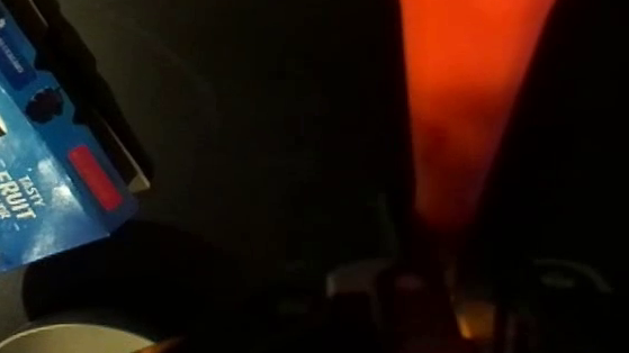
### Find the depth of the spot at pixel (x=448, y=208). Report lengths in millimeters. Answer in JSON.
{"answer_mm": 149}

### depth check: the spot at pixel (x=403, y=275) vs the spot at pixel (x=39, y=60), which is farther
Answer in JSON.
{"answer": "spot at pixel (x=39, y=60)"}

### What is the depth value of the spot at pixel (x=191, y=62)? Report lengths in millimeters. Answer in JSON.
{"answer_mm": 502}

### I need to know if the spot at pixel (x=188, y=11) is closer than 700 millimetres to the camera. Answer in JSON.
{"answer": true}

